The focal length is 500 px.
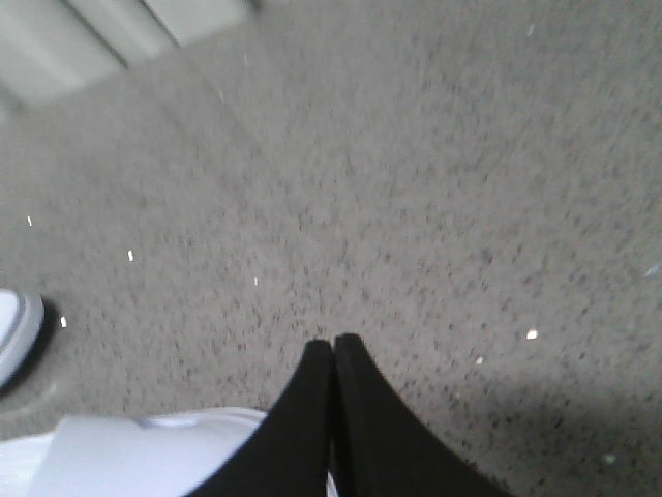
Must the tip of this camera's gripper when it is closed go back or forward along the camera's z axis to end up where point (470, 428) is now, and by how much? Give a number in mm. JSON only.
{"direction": "forward", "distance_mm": 83}

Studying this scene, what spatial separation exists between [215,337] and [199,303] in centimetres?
3.0

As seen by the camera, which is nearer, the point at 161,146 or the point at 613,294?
the point at 613,294

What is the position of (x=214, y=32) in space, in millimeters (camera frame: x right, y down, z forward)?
(-125, -213, 529)

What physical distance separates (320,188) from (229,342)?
0.353 feet

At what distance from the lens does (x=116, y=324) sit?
1.060ft

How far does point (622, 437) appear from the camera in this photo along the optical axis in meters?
0.178

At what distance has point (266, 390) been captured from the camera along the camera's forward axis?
0.249m

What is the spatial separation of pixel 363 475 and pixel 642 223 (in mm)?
203

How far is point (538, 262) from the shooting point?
8.98 inches

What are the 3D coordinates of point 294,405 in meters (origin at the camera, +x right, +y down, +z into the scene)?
(-0.007, 0.028, 0.085)

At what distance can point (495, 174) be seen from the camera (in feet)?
0.870

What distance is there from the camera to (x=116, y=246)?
37.2cm

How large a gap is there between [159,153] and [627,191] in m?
0.343

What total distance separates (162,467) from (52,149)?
1.417 feet

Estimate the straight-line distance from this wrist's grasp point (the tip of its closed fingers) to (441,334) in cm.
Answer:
12.0

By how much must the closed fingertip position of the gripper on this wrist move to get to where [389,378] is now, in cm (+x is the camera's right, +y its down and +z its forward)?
(2.4, 3.1, 10.9)

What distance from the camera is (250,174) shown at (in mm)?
356

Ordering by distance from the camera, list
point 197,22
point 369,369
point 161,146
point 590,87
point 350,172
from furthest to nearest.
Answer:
point 197,22
point 161,146
point 350,172
point 590,87
point 369,369

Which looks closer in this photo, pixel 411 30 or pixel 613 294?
pixel 613 294

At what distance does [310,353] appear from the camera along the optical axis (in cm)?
10.4

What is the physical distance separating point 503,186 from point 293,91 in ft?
0.655

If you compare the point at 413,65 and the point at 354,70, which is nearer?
the point at 413,65

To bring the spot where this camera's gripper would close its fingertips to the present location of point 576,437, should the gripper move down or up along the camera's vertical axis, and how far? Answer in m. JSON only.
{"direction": "down", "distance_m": 0.040}

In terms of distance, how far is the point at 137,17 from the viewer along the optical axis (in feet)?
1.735

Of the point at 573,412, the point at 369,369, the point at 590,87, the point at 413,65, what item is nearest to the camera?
the point at 369,369

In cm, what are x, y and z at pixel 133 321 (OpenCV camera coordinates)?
(-12.6, 5.2, 31.8)
